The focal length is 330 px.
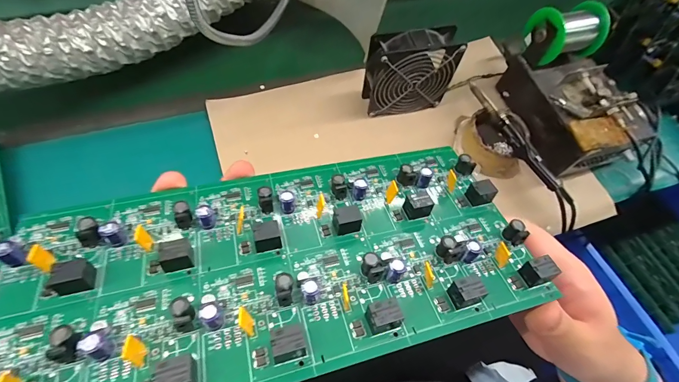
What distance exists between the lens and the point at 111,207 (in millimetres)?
209

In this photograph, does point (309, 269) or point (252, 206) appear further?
point (252, 206)

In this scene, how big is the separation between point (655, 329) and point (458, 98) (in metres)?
0.555

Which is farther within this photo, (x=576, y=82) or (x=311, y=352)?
(x=576, y=82)

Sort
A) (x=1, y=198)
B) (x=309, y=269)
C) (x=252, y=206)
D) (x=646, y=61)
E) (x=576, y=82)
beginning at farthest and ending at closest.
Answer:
(x=646, y=61)
(x=576, y=82)
(x=1, y=198)
(x=252, y=206)
(x=309, y=269)

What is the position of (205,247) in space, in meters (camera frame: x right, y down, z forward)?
(-0.079, 0.033, 0.197)

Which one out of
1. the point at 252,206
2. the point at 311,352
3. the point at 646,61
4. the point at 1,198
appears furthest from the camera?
the point at 646,61

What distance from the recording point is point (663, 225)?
79.8 centimetres

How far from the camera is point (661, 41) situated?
51.8cm

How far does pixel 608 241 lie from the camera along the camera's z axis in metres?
0.792

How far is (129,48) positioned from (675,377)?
3.371 feet

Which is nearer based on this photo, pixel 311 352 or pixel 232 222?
pixel 311 352

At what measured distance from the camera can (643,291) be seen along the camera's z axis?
74.8cm

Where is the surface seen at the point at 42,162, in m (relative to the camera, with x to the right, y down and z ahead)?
(-0.378, -0.036, 0.422)

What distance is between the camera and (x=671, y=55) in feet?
1.631

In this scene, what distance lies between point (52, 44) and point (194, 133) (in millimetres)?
182

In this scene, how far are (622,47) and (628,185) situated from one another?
25.1 centimetres

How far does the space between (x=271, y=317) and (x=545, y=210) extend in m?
0.406

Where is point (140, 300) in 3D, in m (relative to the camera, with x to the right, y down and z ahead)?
(-0.104, 0.057, 0.174)

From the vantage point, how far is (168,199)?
0.712 ft

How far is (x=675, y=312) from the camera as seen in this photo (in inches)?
28.73

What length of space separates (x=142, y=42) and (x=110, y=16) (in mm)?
43

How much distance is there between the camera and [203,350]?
16.1 centimetres
